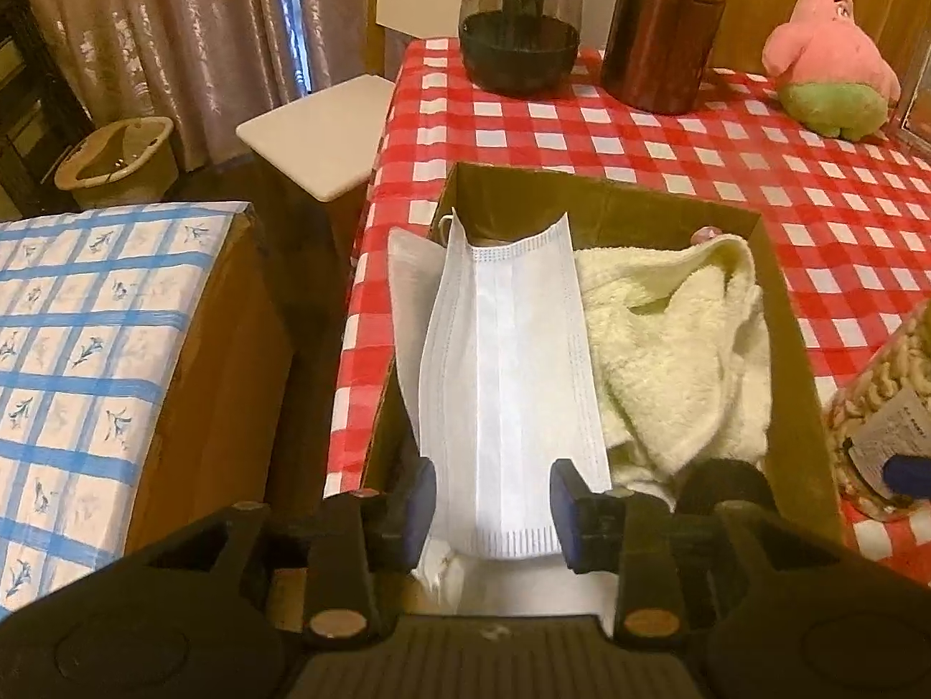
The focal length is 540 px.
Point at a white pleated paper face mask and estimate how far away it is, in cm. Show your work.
Position in the image: (507, 389)
Opposite edges: (405, 403), (593, 373)
Size in pixels = sqrt((593 - 405)^2 + (403 - 373)^2) = 190 px
Real size ≈ 7.8 cm
Depth = focal length * real size / size in pixels = 540 * 7.8 / 190 = 22.2 cm
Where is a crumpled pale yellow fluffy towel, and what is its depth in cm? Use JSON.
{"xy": [675, 345], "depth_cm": 21.6}
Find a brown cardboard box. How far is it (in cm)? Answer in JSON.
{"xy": [790, 345], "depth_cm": 26.9}
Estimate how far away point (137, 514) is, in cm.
51.2
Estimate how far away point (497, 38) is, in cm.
46.7
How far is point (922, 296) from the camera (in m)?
0.38
